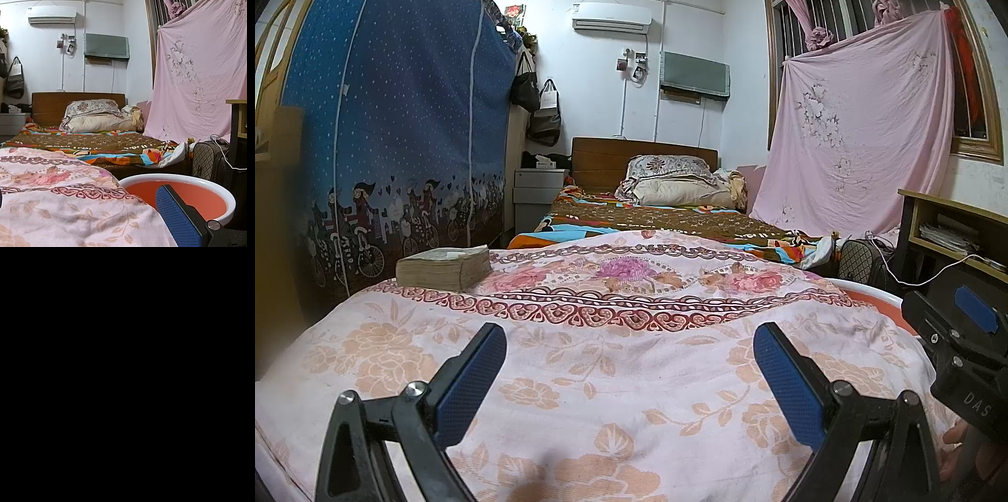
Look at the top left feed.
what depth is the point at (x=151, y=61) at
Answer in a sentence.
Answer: In camera coordinates, the point at (x=151, y=61) has a depth of 2.20 metres.
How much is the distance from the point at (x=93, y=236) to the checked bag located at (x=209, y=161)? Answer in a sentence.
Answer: The point at (x=93, y=236) and the checked bag located at (x=209, y=161) are 0.82 metres apart.
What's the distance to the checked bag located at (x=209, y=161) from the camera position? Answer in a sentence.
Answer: Along the camera's viewing axis, the checked bag located at (x=209, y=161) is 0.84 metres out.
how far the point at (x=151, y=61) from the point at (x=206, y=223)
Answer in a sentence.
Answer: The distance separating the point at (x=151, y=61) and the point at (x=206, y=223) is roughly 2.29 metres.
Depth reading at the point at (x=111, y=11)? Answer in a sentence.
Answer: The point at (x=111, y=11) lies at roughly 2.89 metres from the camera.
